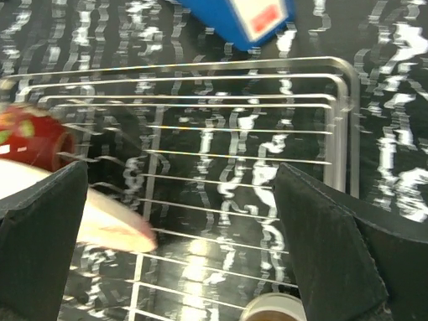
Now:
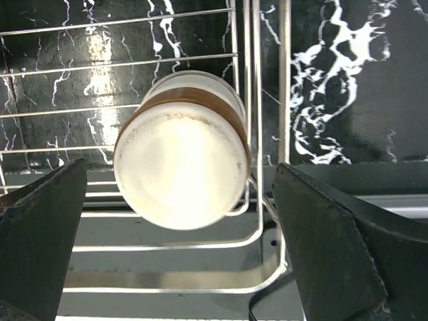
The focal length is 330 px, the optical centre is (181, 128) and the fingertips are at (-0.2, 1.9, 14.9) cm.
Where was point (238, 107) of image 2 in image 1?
out of view
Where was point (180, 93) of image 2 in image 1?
[277, 317]
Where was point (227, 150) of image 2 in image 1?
out of view
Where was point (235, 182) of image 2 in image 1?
out of view
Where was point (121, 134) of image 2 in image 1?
out of view
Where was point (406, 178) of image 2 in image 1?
out of view
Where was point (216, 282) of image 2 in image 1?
out of view
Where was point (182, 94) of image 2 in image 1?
[279, 319]
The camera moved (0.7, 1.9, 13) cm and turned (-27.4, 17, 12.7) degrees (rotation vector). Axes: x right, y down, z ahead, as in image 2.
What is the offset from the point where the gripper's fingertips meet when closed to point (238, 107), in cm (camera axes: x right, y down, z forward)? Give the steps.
In image 1: out of view, so can't triangulate
Depth by eye ~ 20.0 cm
Right of the camera = (x - centre x) * depth / focal length = (238 - 181) * 20.0 / 330 = 3.5 cm
Down from the camera = (y - centre y) * depth / focal length = (107 - 128) * 20.0 / 330 = -1.3 cm
Offset = (right, down, depth) - fingertips = (3.5, -1.3, 20.0) - (-0.2, 1.9, 14.9) = (3.7, -3.2, 5.1) cm
Between the fingers? no
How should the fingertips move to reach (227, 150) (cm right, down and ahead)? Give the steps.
In image 1: out of view, so can't triangulate
Depth by eye ~ 15.0 cm
Right of the camera = (x - centre x) * depth / focal length = (227 - 181) * 15.0 / 330 = 2.1 cm
Down from the camera = (y - centre y) * depth / focal length = (150 - 128) * 15.0 / 330 = 1.0 cm
Offset = (right, down, depth) - fingertips = (2.1, 1.0, 15.0) - (-0.2, 1.9, 14.9) = (2.3, -0.9, 0.1) cm
Between the fingers? maybe
